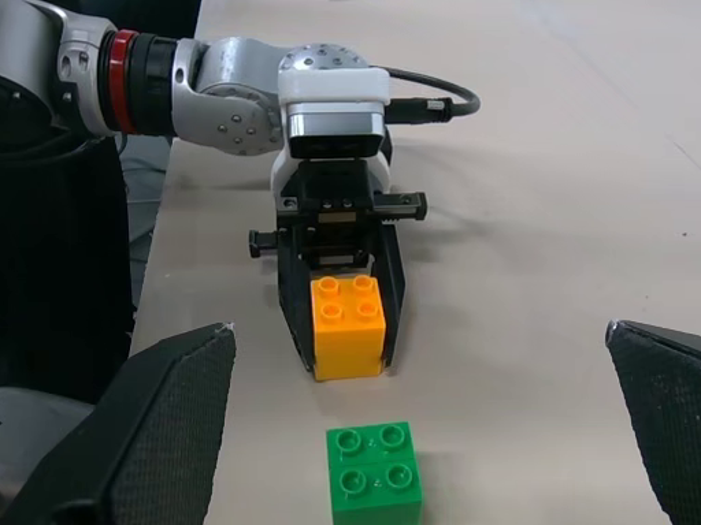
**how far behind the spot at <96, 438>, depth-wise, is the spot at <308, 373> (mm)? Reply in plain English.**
Taking the spot at <96, 438> as the reference, the spot at <308, 373> is farther away by 186 mm.

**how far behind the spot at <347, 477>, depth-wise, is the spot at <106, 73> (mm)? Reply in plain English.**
Taking the spot at <347, 477> as the reference, the spot at <106, 73> is farther away by 125 mm.

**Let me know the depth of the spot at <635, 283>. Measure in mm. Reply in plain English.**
Seen from the camera, the spot at <635, 283> lies at a depth of 286 mm.

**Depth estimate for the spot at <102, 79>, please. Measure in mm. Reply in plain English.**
The distance between the lens and the spot at <102, 79> is 299 mm.

